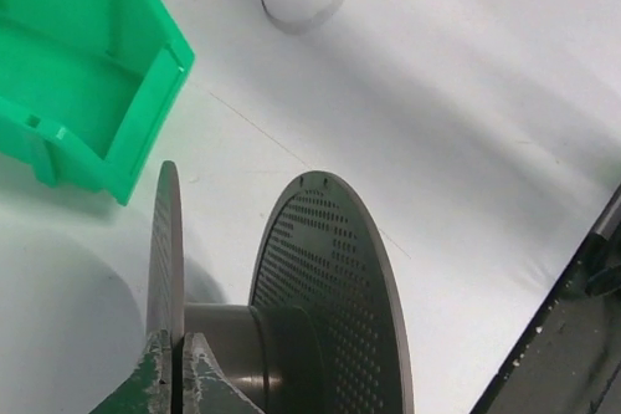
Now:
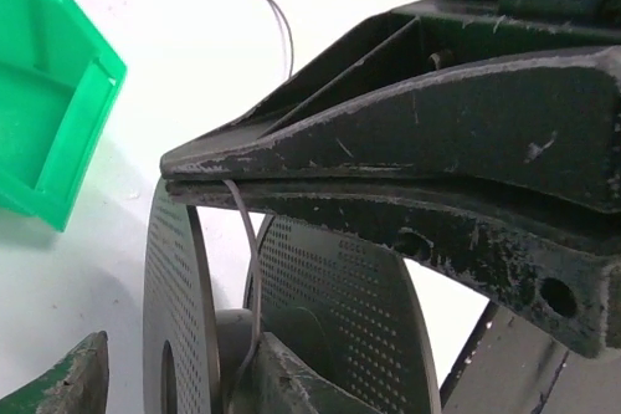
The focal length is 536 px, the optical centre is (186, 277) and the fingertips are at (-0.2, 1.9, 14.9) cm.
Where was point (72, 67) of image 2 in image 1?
[143, 54]
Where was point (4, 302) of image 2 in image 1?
[63, 270]
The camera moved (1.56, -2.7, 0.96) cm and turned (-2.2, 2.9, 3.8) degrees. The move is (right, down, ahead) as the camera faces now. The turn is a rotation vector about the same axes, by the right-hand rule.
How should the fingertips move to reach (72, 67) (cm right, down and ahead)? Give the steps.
In image 1: (143, 54)
Lens distortion: small
Without the rotation = (143, 54) rotated by (2.2, -2.9, -3.8) degrees = (99, 32)
Parallax in y = 32 - 67 = -35 px
Pixels from centre = 32 - 277 = -245 px
Depth = (focal length * move down - pixels from centre * move ahead) / parallax = (536 * (-2.7) - (-245) * 0.96) / (-35) = (-1447.2 - (-235.2)) / (-35) = -1212 / (-35) = 34.6 cm
Right of the camera = (x - centre x) * depth / focal length = (72 - 186) * 34.6 / 536 = -7.4 cm
Down from the camera = (y - centre y) * depth / focal length = (67 - 277) * 34.6 / 536 = -13.6 cm
From the fingertips = (right, down, depth) - fingertips = (-7.4, -13.6, 34.6) - (-0.2, 1.9, 14.9) = (-7.2, -15.5, 19.7) cm
Would the fingertips close on that exact spot? no
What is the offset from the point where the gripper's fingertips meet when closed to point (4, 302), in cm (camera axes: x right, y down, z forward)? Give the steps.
In image 1: (63, 270)
Lens distortion: small
Without the rotation = (63, 270) rotated by (2.2, -2.9, -3.8) degrees = (33, 258)
Parallax in y = 258 - 302 = -44 px
Pixels from centre = 258 - 277 = -19 px
Depth = (focal length * move down - pixels from centre * move ahead) / parallax = (536 * (-2.7) - (-19) * 0.96) / (-44) = (-1447.2 - (-18.24)) / (-44) = -1428.96 / (-44) = 32.5 cm
Right of the camera = (x - centre x) * depth / focal length = (4 - 186) * 32.5 / 536 = -11.0 cm
Down from the camera = (y - centre y) * depth / focal length = (302 - 277) * 32.5 / 536 = 1.5 cm
From the fingertips = (right, down, depth) - fingertips = (-11.0, 1.5, 32.5) - (-0.2, 1.9, 14.9) = (-10.8, -0.4, 17.6) cm
Would the fingertips close on that exact spot? no
